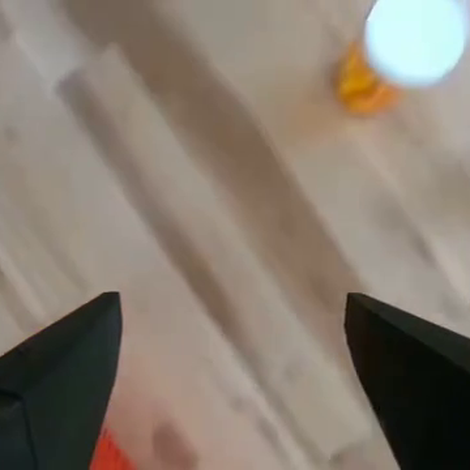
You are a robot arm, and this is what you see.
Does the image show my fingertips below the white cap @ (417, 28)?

yes

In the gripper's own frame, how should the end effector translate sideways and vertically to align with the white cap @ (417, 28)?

8.5 cm right and 7.7 cm up

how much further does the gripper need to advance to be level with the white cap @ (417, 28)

10.8 cm

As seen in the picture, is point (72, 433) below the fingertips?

yes

